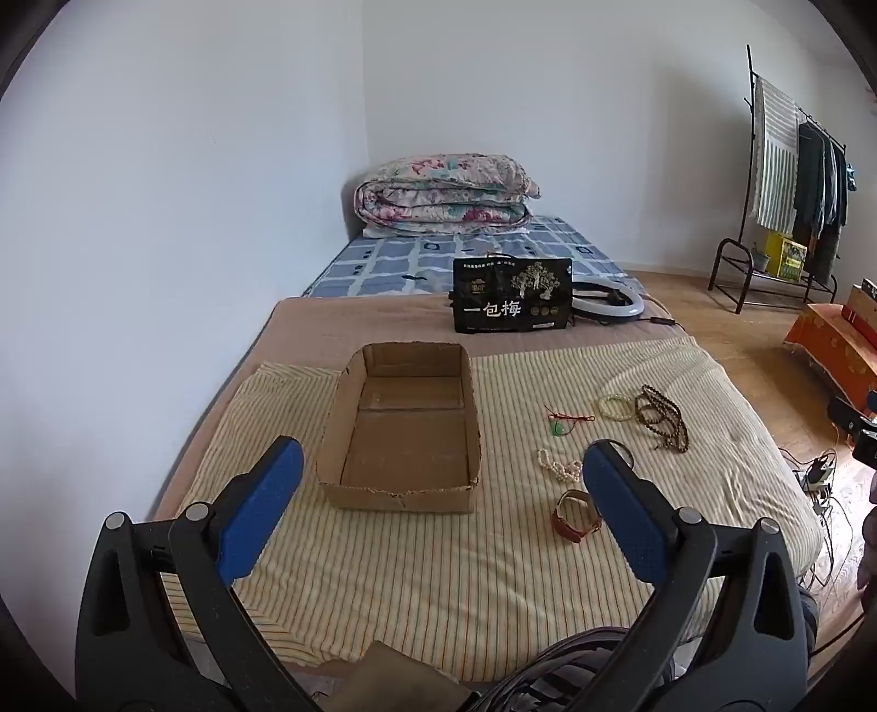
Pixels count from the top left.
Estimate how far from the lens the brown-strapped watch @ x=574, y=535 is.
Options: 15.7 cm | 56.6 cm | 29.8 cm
29.8 cm
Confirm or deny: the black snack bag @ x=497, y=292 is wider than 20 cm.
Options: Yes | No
No
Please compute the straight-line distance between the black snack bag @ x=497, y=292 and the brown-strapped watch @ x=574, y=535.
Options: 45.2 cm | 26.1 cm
45.2 cm
